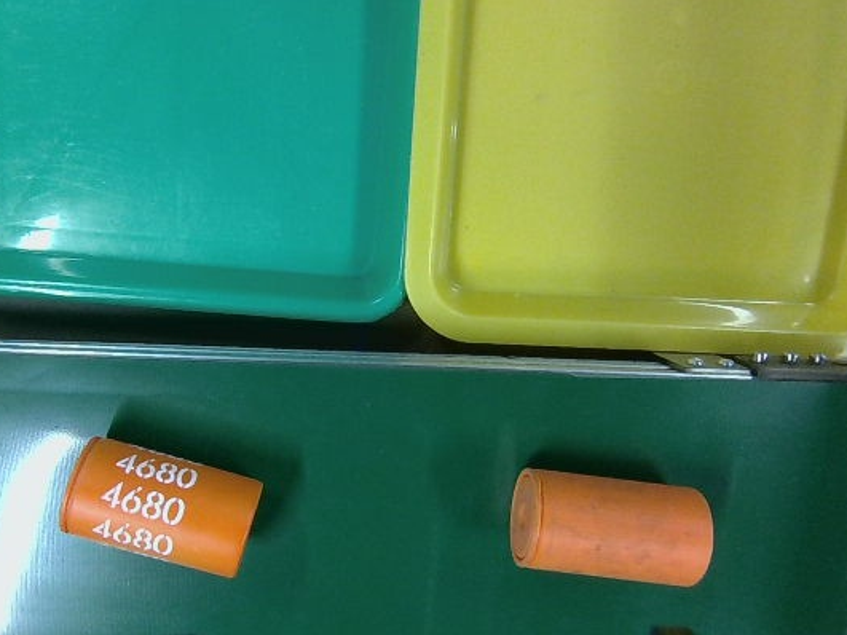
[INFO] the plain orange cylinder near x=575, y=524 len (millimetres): 90
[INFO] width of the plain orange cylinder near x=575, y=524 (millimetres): 44
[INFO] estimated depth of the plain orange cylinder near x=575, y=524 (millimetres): 332
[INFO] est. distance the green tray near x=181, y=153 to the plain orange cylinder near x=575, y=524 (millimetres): 267
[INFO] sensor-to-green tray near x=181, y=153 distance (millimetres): 383
